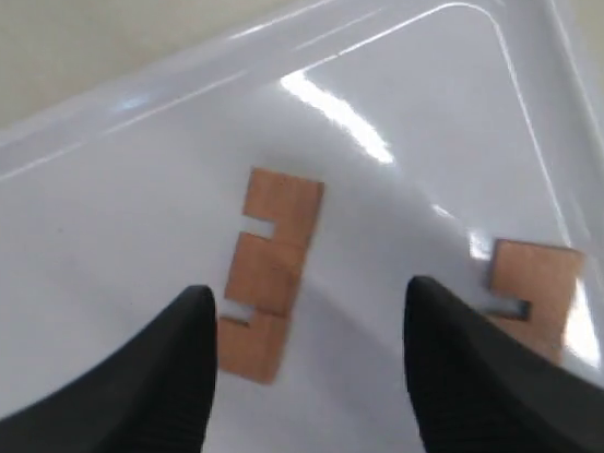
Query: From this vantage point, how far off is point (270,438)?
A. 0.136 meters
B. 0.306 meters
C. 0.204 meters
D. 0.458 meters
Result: C
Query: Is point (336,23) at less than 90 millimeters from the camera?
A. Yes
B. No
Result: B
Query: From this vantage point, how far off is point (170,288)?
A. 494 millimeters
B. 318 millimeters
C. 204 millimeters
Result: C
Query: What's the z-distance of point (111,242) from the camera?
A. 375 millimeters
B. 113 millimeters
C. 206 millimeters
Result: C
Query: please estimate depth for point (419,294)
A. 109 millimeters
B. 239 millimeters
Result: A
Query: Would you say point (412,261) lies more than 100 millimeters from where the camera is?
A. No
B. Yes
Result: B
